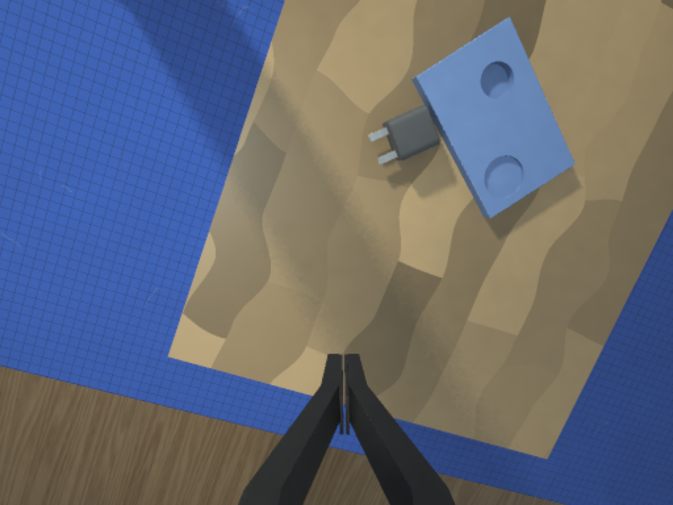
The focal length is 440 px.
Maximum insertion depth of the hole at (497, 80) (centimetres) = 1.1
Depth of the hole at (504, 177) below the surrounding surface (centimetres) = 0.5
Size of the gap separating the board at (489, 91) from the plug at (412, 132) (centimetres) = 0.7
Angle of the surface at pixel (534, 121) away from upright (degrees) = 90
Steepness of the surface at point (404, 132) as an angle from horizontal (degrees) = 0
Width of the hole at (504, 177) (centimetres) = 4.0
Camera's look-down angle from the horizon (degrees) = 75
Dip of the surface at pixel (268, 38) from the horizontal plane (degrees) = 3
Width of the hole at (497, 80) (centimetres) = 3.2
